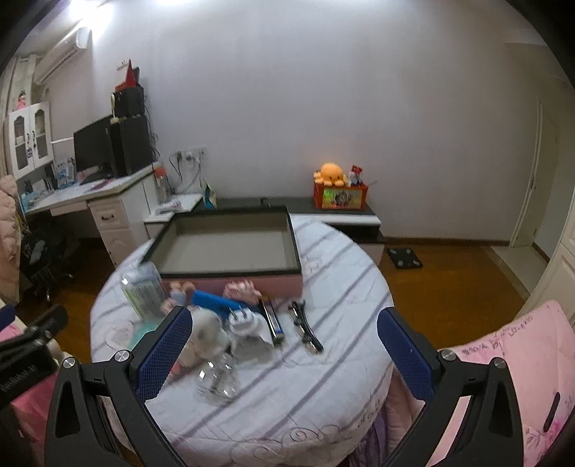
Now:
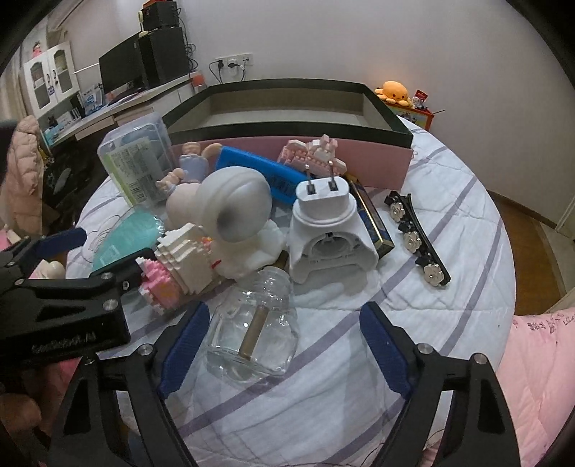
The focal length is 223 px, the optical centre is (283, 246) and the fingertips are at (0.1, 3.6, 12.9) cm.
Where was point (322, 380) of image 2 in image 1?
[254, 399]
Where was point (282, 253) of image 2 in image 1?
[228, 345]
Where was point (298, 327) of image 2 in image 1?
[238, 378]
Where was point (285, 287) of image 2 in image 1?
[231, 361]
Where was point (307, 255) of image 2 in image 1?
[240, 344]
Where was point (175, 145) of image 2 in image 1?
[164, 280]
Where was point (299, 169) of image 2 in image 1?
[235, 300]
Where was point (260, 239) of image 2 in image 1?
[217, 340]
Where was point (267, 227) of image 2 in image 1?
[219, 334]
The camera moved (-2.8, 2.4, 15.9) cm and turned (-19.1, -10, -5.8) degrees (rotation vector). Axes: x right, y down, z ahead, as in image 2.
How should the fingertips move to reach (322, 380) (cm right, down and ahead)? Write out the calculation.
In image 1: (254, 399)
Lens distortion: too large to triangulate
Depth by eye ≈ 10.1 cm
Right of the camera ≈ 2.1 cm
Down from the camera ≈ 7.1 cm
From the fingertips = (right, down, depth) − fingertips = (2.1, 7.1, 10.1) − (0.1, 3.6, 12.9) = (2.0, 3.5, -2.8) cm
Between the fingers? no
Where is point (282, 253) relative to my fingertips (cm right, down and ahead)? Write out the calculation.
In image 1: (228, 345)
Lens distortion: too large to triangulate
Depth by eye ≈ 13.8 cm
Right of the camera = (x − centre x) × depth ÷ focal length = (282 − 283) × 13.8 ÷ 223 = -0.1 cm
Down from the camera = (y − centre y) × depth ÷ focal length = (253 − 246) × 13.8 ÷ 223 = 0.4 cm
From the fingertips = (right, down, depth) − fingertips = (-0.1, 0.4, 13.8) − (0.1, 3.6, 12.9) = (-0.2, -3.2, 0.9) cm
Between the fingers? no
